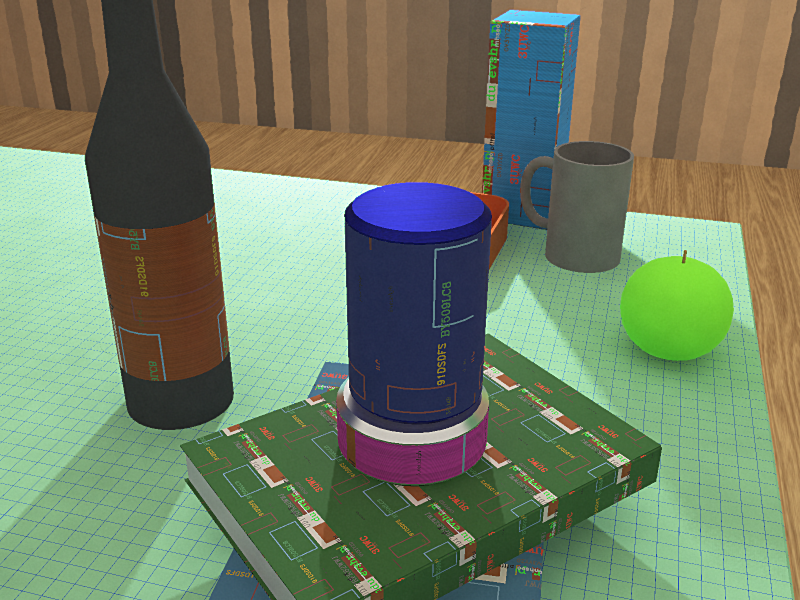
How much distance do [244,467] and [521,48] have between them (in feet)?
1.737

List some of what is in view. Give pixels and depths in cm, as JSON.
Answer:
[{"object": "box", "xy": [527, 103], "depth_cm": 86.7}, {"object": "mug", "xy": [583, 204], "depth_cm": 79.9}]

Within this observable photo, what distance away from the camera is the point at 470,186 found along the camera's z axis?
2778 millimetres

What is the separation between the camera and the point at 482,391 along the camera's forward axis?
493 mm

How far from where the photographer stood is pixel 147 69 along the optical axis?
52.0 cm

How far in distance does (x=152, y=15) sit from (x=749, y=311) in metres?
0.539

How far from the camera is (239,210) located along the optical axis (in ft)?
3.162

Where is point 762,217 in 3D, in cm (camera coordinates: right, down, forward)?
(105.0, -23.9, 256.0)

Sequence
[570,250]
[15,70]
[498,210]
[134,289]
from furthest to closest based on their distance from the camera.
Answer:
1. [15,70]
2. [498,210]
3. [570,250]
4. [134,289]

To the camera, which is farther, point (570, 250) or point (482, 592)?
point (570, 250)

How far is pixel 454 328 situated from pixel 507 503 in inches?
3.93

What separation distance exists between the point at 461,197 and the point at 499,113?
45.6 cm

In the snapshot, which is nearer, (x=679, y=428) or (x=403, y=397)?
(x=403, y=397)

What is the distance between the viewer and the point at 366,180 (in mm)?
2824

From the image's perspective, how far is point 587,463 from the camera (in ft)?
1.613

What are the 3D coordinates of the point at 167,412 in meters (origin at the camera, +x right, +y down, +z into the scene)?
(-0.158, 0.077, 0.602)

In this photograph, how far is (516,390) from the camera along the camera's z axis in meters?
0.556

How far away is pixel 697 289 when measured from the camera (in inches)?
25.50
